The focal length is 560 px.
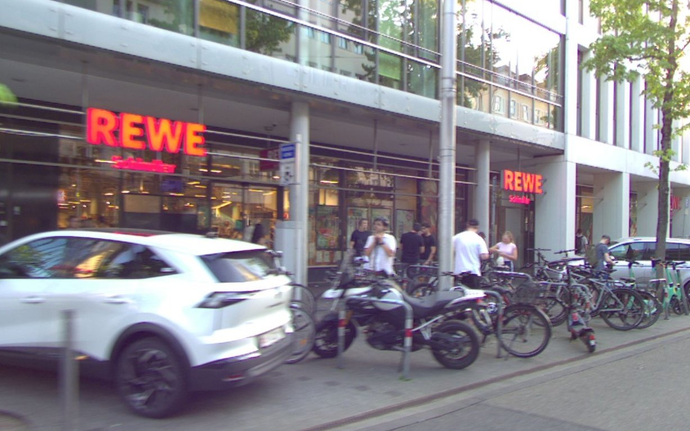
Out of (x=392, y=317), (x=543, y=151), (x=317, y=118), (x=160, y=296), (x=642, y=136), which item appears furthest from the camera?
(x=642, y=136)

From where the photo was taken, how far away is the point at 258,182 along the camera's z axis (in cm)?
1440

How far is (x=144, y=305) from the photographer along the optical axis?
485 cm

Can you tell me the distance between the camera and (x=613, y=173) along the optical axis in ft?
67.7

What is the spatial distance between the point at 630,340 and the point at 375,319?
4790 millimetres

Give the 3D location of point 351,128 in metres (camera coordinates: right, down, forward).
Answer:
(0.14, -2.06, 13.91)

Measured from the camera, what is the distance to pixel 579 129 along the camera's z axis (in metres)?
18.0

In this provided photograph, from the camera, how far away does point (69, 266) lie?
5.17m

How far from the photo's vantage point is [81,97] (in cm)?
1079

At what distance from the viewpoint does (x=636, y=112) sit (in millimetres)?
21396

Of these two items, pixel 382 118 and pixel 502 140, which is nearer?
pixel 382 118

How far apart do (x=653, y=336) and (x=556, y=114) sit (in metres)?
9.63

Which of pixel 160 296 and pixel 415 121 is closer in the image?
pixel 160 296

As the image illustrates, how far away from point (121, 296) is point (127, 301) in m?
0.09

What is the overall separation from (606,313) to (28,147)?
11418 millimetres

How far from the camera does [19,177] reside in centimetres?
1062

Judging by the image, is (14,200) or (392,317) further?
(14,200)

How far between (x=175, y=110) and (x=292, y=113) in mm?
2613

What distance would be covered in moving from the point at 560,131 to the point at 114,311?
15553 mm

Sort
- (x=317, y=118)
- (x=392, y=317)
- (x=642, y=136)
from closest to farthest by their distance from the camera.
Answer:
(x=392, y=317)
(x=317, y=118)
(x=642, y=136)

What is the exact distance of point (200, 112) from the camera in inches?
475

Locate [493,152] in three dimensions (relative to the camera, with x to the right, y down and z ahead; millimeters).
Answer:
(4629, -1901, 17807)

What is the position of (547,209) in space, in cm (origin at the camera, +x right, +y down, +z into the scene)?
(642, -17, 1810)
